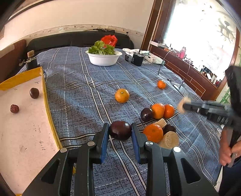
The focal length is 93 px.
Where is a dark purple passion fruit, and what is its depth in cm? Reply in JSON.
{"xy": [120, 130], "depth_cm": 10.6}
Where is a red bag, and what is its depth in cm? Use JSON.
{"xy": [109, 39], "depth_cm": 91.0}
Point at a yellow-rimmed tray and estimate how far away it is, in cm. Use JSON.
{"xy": [45, 93], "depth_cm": 14.4}
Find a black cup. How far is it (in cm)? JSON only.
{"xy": [137, 58], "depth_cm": 42.3}
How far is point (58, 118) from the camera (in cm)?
15.1
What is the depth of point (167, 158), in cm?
6.2
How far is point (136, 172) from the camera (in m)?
0.109
